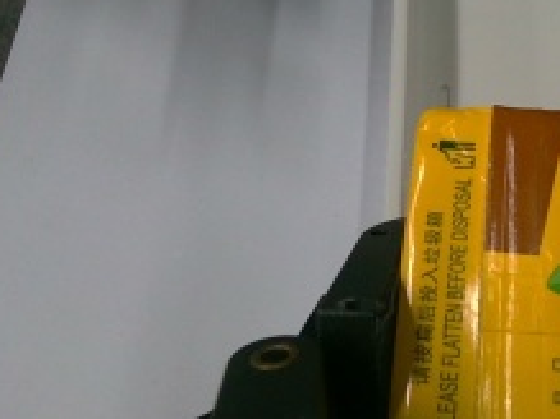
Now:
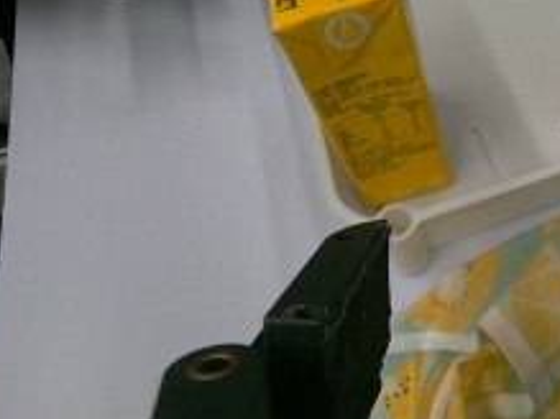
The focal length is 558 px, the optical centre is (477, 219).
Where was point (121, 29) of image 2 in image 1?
[174, 1]
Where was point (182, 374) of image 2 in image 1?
on the gripper
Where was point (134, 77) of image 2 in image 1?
[167, 92]
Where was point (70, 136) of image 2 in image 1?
[58, 162]
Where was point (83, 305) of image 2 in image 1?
out of view
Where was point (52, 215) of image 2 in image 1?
out of view
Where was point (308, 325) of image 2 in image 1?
on the gripper
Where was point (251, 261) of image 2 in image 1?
out of view
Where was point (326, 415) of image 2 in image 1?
on the gripper
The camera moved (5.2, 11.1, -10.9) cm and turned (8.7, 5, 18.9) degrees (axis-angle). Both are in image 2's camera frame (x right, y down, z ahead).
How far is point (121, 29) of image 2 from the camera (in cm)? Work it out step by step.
Same point in image 1: (174, 1)
Lens distortion: small
Corrected for the turn = (174, 1) rotated by (-8.7, -5, -18.9) degrees = (77, 201)
Parallax in y = 201 − 29 = 172 px
Pixels from centre = 201 − 219 = -18 px
Depth = (focal length × move down − pixels from centre × move ahead) ÷ parallax = (558 × 11.1 − (-18) × (-10.9)) ÷ 172 = (6193.8 − 196.2) ÷ 172 = 5997.6 ÷ 172 = 34.9 cm
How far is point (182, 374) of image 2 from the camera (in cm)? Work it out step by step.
Same point in image 1: it moves with the camera, so can't triangulate
Estimated depth ≈ 6.4 cm
